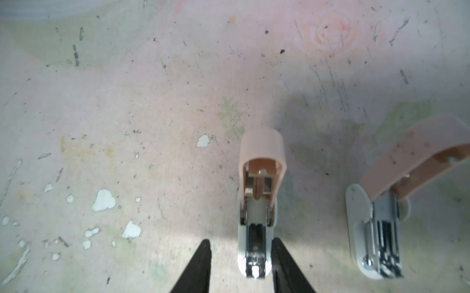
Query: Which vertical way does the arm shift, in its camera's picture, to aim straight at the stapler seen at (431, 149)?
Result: up
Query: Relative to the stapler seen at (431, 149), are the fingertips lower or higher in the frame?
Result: lower
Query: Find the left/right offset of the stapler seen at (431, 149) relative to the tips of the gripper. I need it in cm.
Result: 8.7 centimeters right
